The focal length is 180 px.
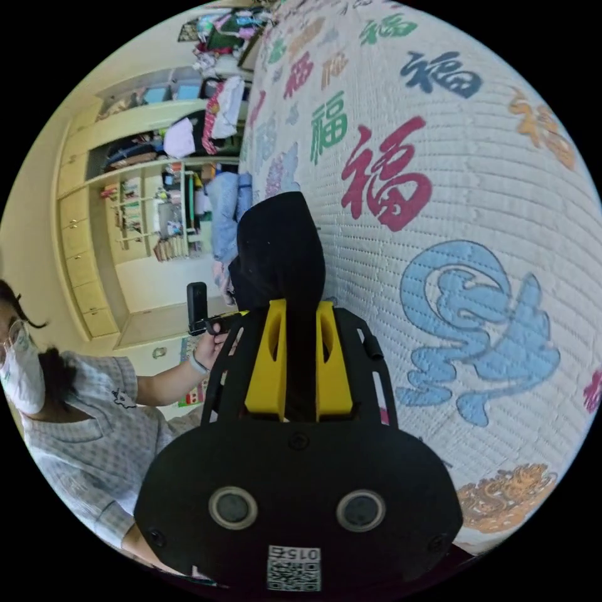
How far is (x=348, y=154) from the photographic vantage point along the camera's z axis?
148 mm

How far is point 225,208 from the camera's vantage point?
0.447 m

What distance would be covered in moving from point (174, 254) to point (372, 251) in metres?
2.357

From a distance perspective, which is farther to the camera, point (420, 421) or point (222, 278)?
point (222, 278)

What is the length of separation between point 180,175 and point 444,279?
2.415m

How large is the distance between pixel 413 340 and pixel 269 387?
0.133 m

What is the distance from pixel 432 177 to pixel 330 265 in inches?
6.04

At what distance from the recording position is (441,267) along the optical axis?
105mm

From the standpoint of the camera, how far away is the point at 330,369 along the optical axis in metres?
0.073

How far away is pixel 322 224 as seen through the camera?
0.720 ft

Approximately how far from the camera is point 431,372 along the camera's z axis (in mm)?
124

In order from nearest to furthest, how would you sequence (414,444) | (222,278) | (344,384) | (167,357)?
(414,444), (344,384), (222,278), (167,357)

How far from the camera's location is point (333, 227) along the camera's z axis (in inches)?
7.90

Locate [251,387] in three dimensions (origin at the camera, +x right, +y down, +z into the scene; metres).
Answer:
(-0.021, 0.033, 0.065)

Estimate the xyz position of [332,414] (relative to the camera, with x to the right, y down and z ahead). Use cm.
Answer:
(1.1, 4.1, 5.8)

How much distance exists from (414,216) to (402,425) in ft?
0.690

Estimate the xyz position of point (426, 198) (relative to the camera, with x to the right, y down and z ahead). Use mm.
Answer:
(94, -81, 99)

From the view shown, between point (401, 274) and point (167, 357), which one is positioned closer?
point (401, 274)

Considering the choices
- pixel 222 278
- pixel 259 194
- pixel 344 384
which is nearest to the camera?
pixel 344 384

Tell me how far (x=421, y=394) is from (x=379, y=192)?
0.633 ft

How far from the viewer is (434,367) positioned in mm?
121

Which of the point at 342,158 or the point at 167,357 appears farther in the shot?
the point at 167,357

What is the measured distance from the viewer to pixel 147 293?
2.105 m
